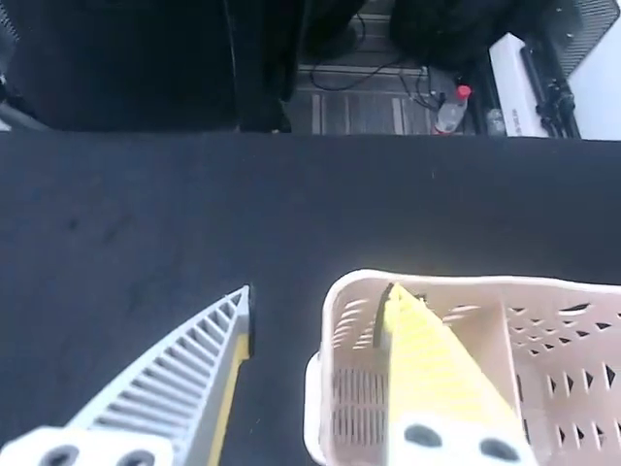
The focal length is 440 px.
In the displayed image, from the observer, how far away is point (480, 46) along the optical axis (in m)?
1.127

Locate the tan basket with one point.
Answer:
(553, 329)

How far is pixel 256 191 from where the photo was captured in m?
0.350

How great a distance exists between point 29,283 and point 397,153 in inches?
11.72

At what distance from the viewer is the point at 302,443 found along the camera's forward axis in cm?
28.1

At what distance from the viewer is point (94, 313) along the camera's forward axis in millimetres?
313

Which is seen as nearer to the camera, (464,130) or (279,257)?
(279,257)

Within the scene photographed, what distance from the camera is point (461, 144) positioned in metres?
0.368

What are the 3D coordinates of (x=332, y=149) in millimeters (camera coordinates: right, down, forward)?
(27, -64, 365)

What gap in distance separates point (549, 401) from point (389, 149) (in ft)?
0.700

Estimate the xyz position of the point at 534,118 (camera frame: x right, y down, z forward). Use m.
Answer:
(0.512, -0.236, 0.967)

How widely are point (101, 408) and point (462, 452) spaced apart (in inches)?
2.52

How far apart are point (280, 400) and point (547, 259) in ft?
0.713

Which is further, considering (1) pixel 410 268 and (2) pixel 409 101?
(2) pixel 409 101

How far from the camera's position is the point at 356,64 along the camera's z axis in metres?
1.303

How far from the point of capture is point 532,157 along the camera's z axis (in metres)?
0.362

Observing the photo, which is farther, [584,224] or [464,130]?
[464,130]

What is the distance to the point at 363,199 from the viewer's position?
34.7 cm
